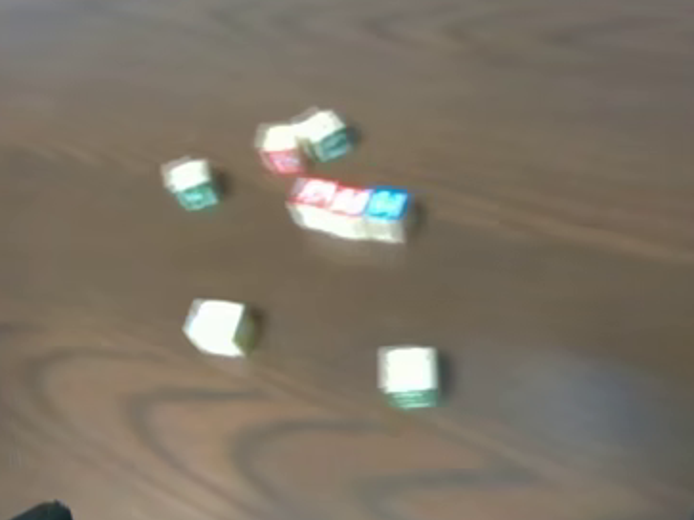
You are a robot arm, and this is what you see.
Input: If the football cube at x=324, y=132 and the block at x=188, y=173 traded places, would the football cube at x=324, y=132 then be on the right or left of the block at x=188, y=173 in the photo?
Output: left
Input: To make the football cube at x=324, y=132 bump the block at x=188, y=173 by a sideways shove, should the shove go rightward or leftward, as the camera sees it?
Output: leftward
